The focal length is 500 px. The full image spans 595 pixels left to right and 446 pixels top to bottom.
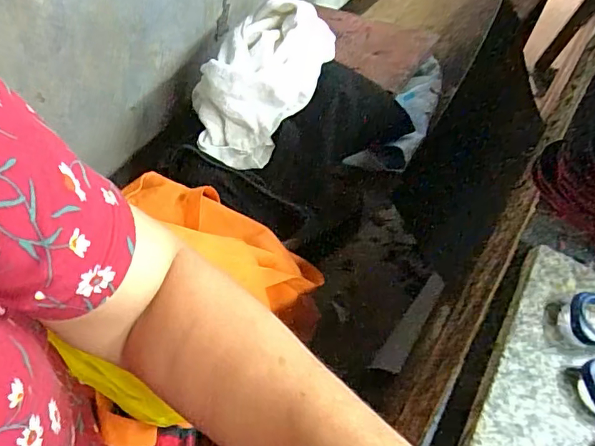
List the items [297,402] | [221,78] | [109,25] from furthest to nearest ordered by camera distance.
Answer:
1. [221,78]
2. [109,25]
3. [297,402]

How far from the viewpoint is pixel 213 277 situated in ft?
0.926

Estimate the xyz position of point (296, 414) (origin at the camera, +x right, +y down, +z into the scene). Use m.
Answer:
(-0.002, 0.087, 0.233)

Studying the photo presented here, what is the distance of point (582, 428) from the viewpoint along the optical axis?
335 millimetres

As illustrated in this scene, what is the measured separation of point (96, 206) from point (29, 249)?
0.039m

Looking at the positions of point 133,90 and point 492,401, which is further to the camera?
point 133,90

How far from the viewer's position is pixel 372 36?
857 mm

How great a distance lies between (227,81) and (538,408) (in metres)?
0.488

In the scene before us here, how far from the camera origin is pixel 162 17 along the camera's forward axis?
0.660 m

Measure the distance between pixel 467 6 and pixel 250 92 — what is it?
1.962 ft

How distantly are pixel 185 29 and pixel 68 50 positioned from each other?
22.8cm

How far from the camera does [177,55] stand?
29.01 inches

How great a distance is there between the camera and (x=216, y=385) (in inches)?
9.77

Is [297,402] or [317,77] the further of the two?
[317,77]

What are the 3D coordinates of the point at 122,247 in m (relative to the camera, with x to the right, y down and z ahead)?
(-0.087, 0.012, 0.238)

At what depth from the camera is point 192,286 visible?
0.273 metres

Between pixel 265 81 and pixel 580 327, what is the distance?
1.412ft

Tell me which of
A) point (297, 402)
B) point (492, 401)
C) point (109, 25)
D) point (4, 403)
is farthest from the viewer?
point (109, 25)

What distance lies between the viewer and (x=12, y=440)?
20.7 centimetres

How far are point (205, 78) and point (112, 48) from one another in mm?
129

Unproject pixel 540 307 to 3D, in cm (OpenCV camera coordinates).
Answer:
(16.1, 5.7, 37.4)

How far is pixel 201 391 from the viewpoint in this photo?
25.2 cm

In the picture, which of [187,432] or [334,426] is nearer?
[334,426]
